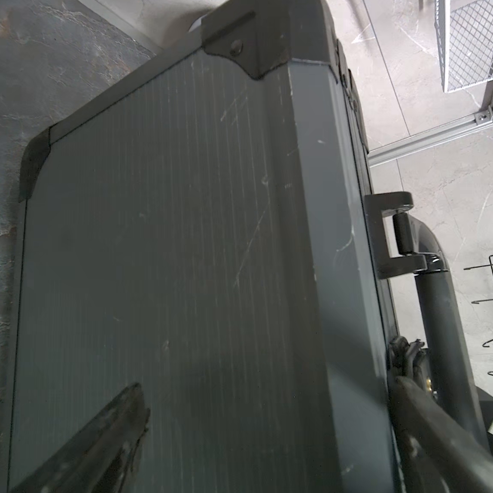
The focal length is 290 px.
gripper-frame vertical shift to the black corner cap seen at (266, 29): up 0.11 m
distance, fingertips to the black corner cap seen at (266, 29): 0.13 m
